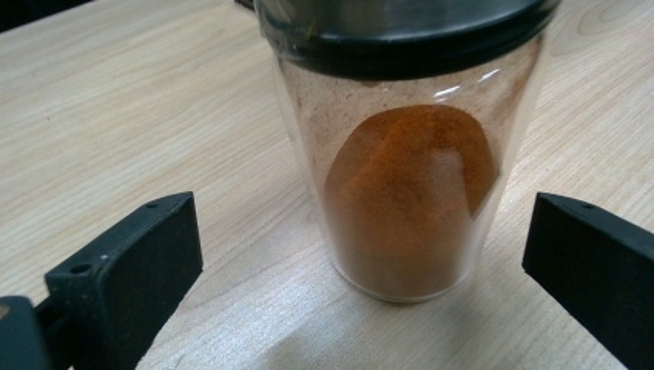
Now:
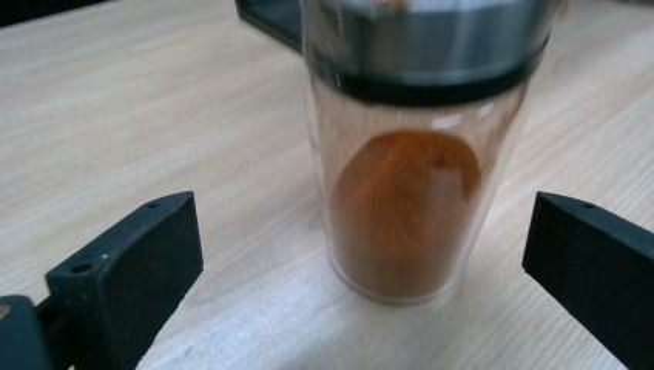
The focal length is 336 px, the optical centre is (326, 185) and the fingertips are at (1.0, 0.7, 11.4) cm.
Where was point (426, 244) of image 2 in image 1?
[430, 238]
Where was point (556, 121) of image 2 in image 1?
[581, 87]
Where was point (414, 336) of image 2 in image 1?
[422, 339]
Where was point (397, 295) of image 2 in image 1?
[401, 294]
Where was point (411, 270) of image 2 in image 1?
[415, 268]
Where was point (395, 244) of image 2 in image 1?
[396, 240]
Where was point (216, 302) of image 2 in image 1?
[208, 306]
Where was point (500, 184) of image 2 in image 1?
[516, 162]
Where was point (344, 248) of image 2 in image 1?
[340, 246]
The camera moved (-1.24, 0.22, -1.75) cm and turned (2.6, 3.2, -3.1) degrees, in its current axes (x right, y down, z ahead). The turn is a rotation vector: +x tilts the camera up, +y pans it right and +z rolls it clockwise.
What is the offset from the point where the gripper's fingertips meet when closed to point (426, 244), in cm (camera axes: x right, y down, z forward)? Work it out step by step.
In image 1: (430, 238)
Lens distortion: small
With the camera's turn undone = (430, 238) rotated by (-2.6, -3.2, 3.1) degrees = (407, 258)
Shift in x = 407 - 426 = -19 px
Pixels from centre = 407 - 326 = 81 px
Depth = (focal length * move right - pixels from centre * move ahead) / shift = (336 * (-1.24) - 81 * (-1.75)) / (-19) = (-416.64 - (-141.75)) / (-19) = -274.89 / (-19) = 14.5 cm
Right of the camera = (x - centre x) * depth / focal length = (426 - 326) * 14.5 / 336 = 4.3 cm
Down from the camera = (y - centre y) * depth / focal length = (244 - 185) * 14.5 / 336 = 2.5 cm
Offset = (right, down, depth) - fingertips = (4.3, 2.5, 14.5) - (1.0, 0.7, 11.4) = (3.3, 1.8, 3.1) cm
Between the fingers? no
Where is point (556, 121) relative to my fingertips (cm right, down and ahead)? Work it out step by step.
In image 1: (581, 87)
Lens distortion: small
With the camera's turn undone = (581, 87) rotated by (-2.6, -3.2, 3.1) degrees = (554, 120)
Shift in x = 554 - 556 = -2 px, too small to triangulate
Depth ~ 26.4 cm
Right of the camera = (x - centre x) * depth / focal length = (556 - 326) * 26.4 / 336 = 18.1 cm
Down from the camera = (y - centre y) * depth / focal length = (121 - 185) * 26.4 / 336 = -5.0 cm
Offset = (right, down, depth) - fingertips = (18.1, -5.0, 26.4) - (1.0, 0.7, 11.4) = (17.1, -5.7, 15.0) cm
Between the fingers? no
